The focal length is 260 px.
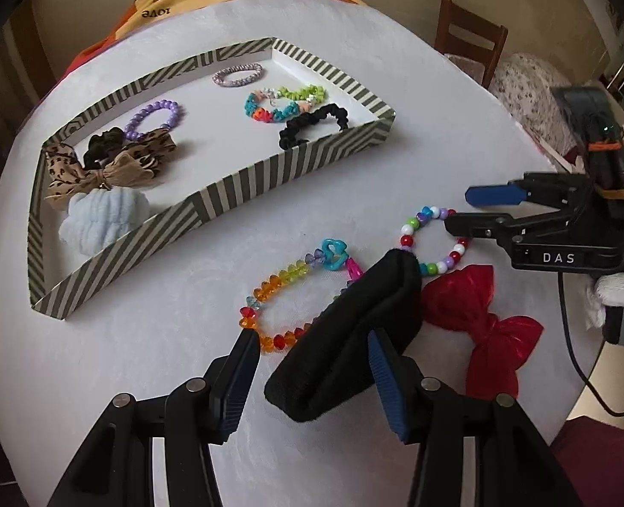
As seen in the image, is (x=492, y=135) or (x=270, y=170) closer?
(x=270, y=170)

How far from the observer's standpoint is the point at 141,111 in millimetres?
217

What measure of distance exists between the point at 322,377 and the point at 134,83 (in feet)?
1.14

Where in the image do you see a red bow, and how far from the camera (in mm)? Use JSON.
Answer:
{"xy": [481, 322], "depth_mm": 148}

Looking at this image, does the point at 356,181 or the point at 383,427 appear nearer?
the point at 383,427

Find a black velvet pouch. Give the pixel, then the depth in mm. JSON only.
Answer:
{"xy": [349, 335], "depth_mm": 116}

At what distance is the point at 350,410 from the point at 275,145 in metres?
0.21

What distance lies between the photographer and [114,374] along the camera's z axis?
124 millimetres

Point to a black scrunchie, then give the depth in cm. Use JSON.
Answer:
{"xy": [311, 119], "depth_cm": 22.1}

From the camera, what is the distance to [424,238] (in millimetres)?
191

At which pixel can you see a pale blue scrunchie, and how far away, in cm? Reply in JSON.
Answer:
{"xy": [103, 219], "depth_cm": 13.0}

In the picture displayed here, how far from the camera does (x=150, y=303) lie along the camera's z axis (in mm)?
148

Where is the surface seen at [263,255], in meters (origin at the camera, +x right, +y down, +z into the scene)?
(-0.032, 0.001, 0.171)

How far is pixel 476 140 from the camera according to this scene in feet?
0.88

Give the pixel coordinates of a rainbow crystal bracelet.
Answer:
[291,296]

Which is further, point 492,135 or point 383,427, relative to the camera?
point 492,135

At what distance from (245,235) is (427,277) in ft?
0.43

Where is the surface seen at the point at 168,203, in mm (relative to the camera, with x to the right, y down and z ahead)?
(-110, -40, 180)

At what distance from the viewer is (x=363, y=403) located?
138 millimetres

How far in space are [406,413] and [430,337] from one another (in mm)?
114

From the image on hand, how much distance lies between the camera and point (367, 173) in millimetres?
212

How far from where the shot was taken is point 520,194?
0.554 ft
